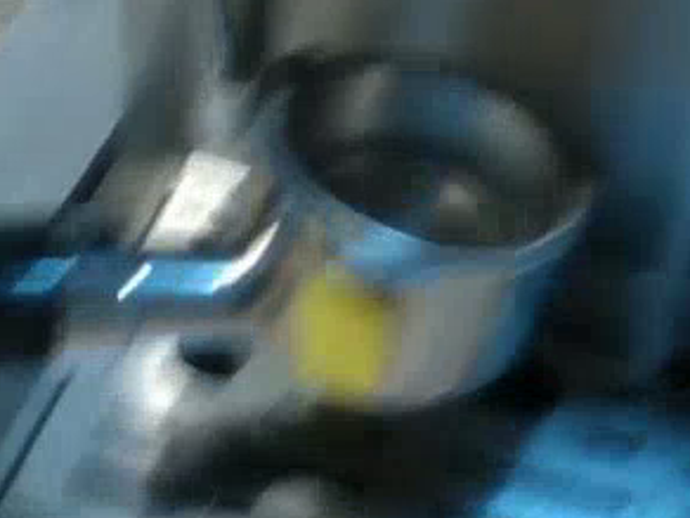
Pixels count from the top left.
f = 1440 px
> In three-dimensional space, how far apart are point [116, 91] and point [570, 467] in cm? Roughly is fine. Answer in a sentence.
That's roughly 18cm.
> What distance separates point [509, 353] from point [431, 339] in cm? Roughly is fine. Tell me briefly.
Looks like 2cm.
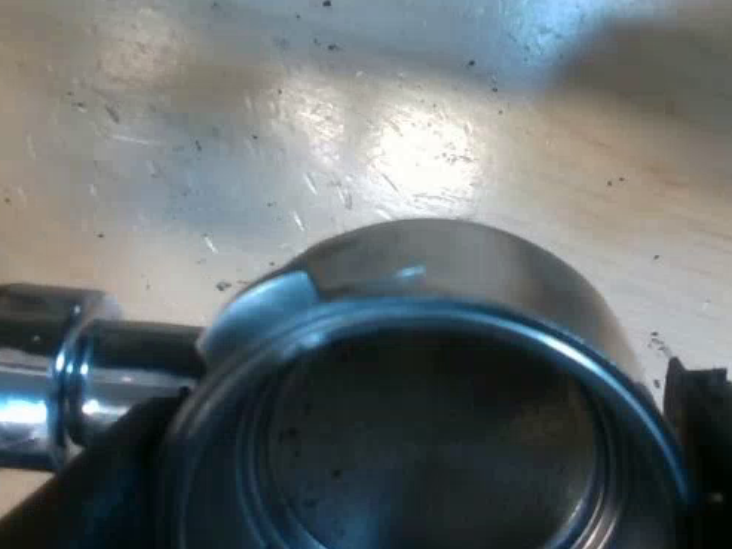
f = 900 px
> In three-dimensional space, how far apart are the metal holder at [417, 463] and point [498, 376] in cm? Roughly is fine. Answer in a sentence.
That's roughly 2cm.
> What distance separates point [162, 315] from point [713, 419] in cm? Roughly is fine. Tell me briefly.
Looks like 21cm.
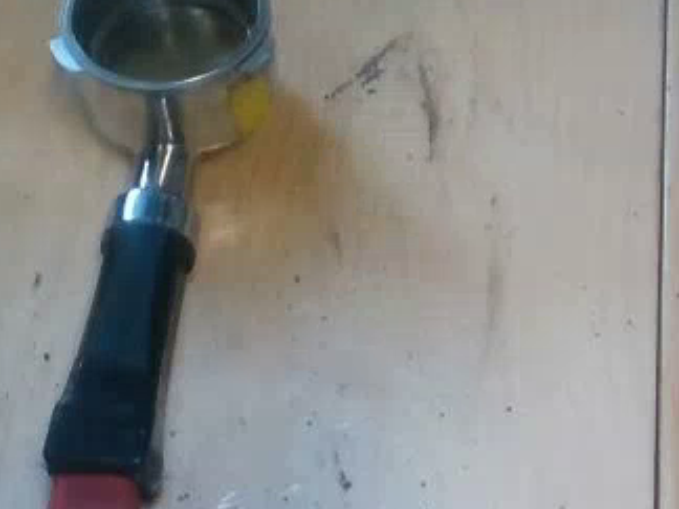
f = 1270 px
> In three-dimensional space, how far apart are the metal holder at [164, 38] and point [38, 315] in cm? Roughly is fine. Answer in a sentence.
That's roughly 9cm.
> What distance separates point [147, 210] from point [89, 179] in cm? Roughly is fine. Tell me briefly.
Looks like 4cm.
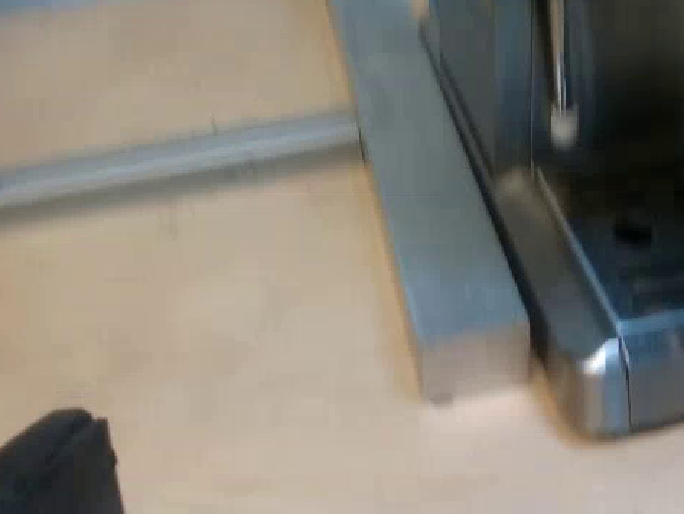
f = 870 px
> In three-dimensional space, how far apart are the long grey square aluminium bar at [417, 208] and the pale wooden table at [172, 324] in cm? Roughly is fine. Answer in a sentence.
That's roughly 15cm.
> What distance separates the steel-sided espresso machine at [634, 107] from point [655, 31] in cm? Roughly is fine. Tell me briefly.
Looks like 4cm.
